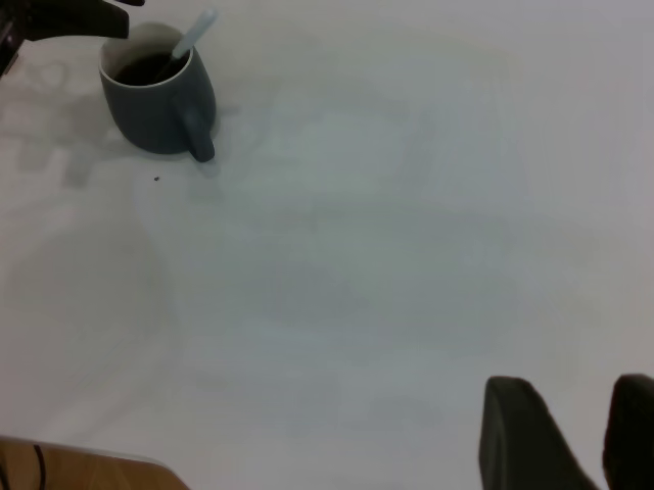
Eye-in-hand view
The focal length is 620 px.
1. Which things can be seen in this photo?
The photo shows a dark grey mug with a light-coloured utensil in it on a pale surface, a dark object at the upper left, a brown area at the lower left, and two black gripper fingers.
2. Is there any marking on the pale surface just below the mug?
Yes, there is a tiny dark speck on the pale surface there.
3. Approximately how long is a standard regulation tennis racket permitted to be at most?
A tennis racket may be at most about 73.7 centimetres, or 29 inches, long.
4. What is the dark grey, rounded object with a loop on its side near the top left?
A mug.
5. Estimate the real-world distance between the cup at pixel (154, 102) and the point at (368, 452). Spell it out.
three hundred thirty millimetres
